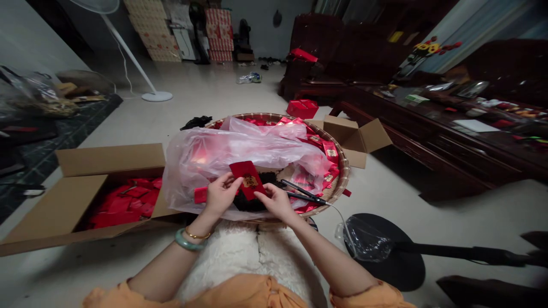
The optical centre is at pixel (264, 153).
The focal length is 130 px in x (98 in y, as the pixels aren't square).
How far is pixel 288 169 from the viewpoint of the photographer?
545 millimetres

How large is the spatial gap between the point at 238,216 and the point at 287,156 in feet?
0.846

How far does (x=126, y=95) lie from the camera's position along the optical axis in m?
1.634

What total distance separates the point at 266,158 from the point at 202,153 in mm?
178

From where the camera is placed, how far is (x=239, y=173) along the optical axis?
1.041ft

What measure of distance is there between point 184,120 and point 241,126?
1334 millimetres

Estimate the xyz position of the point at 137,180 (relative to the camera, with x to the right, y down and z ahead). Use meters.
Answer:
(-0.631, 0.179, 0.664)

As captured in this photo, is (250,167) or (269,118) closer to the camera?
(250,167)

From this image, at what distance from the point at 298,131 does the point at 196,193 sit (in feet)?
1.540

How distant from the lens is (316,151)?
0.460 meters

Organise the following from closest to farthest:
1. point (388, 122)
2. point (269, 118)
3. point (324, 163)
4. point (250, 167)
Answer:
point (250, 167)
point (324, 163)
point (269, 118)
point (388, 122)

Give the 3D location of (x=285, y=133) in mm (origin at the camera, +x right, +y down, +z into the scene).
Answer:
(85, -113, 552)

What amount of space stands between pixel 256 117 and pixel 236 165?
0.542 metres

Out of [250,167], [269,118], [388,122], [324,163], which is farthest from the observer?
[388,122]

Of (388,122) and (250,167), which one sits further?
(388,122)

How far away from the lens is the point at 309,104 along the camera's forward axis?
5.341ft

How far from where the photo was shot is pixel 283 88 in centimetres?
201.6

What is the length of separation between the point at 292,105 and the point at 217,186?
159.6cm

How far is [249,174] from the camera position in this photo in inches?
12.63

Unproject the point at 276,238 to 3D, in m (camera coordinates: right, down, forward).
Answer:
(0.036, 0.337, 0.399)

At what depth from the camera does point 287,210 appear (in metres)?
0.303

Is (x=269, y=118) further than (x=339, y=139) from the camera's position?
No

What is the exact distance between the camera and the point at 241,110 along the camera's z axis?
183.0 cm
